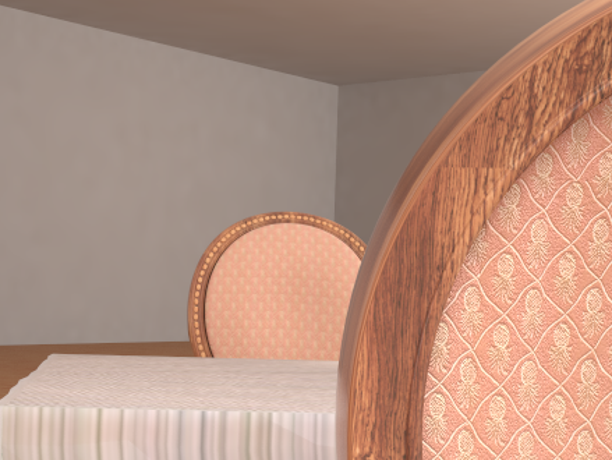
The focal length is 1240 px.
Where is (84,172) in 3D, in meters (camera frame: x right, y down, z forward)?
(-2.80, -0.73, 15.51)

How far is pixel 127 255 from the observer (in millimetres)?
16093

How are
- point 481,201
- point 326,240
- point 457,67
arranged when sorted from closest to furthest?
1. point 481,201
2. point 326,240
3. point 457,67

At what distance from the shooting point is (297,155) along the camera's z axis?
1903 cm

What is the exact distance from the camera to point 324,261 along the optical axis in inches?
91.8

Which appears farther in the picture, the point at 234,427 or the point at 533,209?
the point at 234,427

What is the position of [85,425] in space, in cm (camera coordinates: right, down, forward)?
(-19, 17, 103)

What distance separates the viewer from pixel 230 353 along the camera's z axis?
7.46ft

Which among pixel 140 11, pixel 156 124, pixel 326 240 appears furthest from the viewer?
pixel 156 124

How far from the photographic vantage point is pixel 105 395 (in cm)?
116

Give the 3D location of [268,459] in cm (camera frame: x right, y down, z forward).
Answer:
(-3, 20, 105)

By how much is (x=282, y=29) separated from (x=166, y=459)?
48.8 ft

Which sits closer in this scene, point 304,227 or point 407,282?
point 407,282

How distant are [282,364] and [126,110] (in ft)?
48.2

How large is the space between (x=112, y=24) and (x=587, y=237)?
15.4m

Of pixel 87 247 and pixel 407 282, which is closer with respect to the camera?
pixel 407 282

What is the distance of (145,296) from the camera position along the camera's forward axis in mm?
16368

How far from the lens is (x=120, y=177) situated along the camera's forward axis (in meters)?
16.0

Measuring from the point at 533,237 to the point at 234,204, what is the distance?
684 inches

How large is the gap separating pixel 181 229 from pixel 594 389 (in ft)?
54.2

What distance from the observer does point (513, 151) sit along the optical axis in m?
0.50

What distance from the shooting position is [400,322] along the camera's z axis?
509 mm

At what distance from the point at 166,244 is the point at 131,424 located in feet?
51.7
